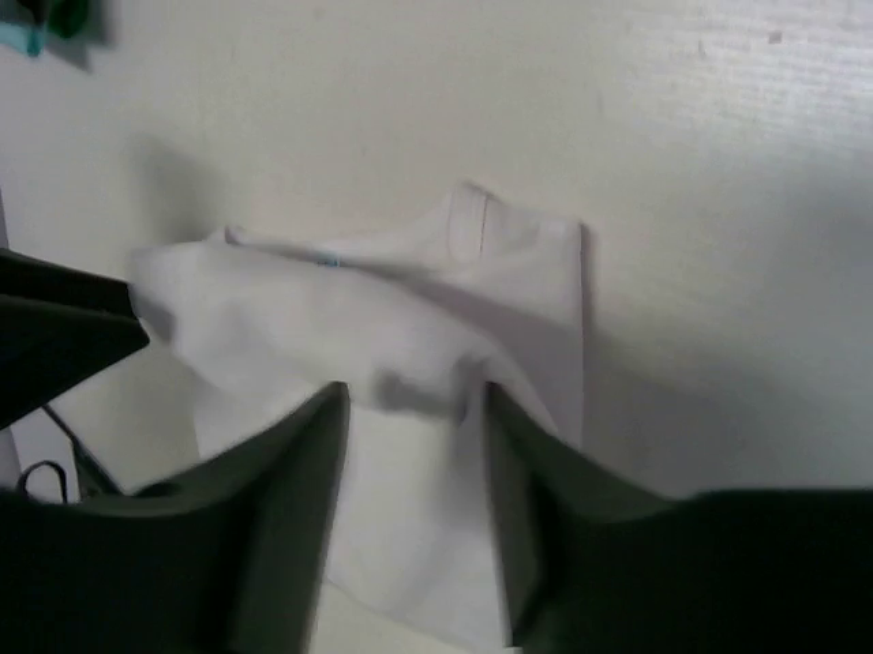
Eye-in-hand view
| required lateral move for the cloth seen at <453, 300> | right |
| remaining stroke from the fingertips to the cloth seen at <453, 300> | 2.7 in |
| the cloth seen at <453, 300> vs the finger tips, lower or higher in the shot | higher |
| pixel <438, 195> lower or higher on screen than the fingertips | higher |
